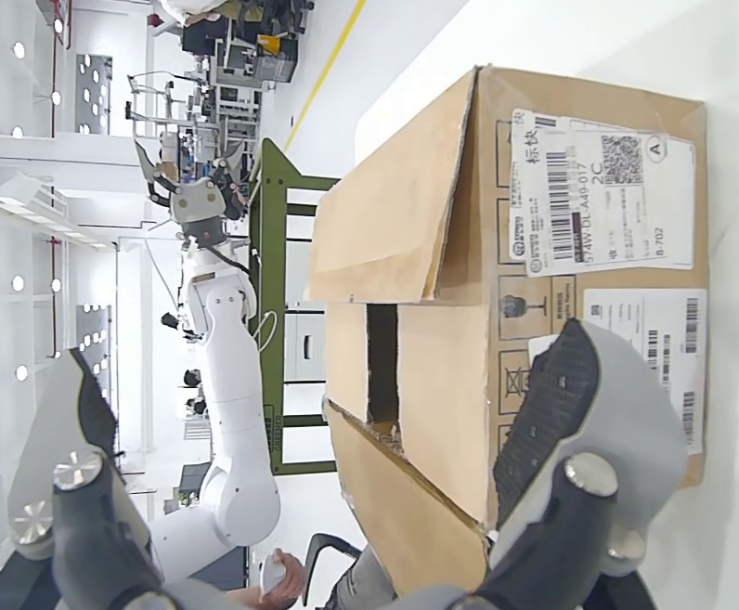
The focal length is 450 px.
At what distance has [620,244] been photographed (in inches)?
9.90

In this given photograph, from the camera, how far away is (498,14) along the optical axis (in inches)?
17.99

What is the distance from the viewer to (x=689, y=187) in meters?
0.270

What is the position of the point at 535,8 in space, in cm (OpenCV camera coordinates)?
(14.9, -26.8, 41.0)

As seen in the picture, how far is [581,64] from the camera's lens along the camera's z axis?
1.196 feet

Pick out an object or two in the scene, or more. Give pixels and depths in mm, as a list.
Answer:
- shipping labels (596,196): 245 mm

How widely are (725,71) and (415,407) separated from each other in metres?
0.278

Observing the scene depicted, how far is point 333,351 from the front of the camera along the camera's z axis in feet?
1.603

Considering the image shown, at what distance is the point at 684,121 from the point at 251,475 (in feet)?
2.007

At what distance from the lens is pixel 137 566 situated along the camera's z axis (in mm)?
60

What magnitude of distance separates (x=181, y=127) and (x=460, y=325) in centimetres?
616.4

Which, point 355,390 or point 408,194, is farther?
point 355,390

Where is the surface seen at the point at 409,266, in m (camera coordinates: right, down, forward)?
(0.021, -0.022, 0.256)

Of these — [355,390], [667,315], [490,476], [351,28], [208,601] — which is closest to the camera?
[208,601]

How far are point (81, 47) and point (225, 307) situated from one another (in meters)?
7.292

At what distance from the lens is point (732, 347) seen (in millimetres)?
267

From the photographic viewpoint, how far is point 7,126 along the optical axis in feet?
17.306
